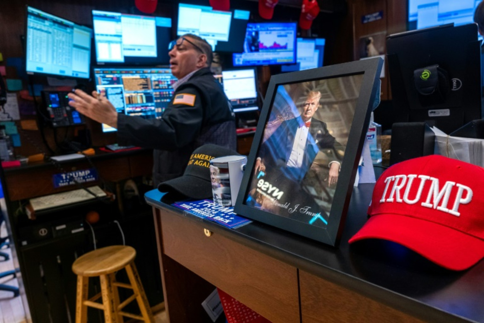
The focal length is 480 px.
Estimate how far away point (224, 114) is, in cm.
210.2
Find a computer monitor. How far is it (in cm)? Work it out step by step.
Position in the image: (433, 81)
Edges: (428, 28), (447, 132)
Size in the image = sqrt((447 - 428)**2 + (132 - 28)**2) = 106 px
True size ~ 28.7 cm
Depth = focal length * true size / size in the image = 480 * 28.7 / 106 = 130.0 cm
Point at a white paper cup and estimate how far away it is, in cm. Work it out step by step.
Position in the image: (226, 179)
Edges: (222, 205), (230, 156)
Size in the image = sqrt((230 - 222)**2 + (205 - 156)**2) = 50 px
True size ~ 11.2 cm
Depth = focal length * true size / size in the image = 480 * 11.2 / 50 = 107.5 cm
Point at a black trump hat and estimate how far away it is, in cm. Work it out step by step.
Position in the image: (196, 173)
Edges: (175, 194), (222, 147)
Size in the image = sqrt((222 - 175)**2 + (194 - 147)**2) = 66 px
True size ~ 17.0 cm
Depth = focal length * true size / size in the image = 480 * 17.0 / 66 = 123.6 cm
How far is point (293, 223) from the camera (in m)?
0.912
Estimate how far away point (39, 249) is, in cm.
197.4
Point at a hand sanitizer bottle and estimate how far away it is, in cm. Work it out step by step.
Position in the image: (374, 140)
Edges: (372, 112), (376, 163)
Size in the image = sqrt((376 - 372)**2 + (163 - 112)**2) = 51 px
True size ~ 15.5 cm
Depth = focal length * true size / size in the image = 480 * 15.5 / 51 = 145.9 cm
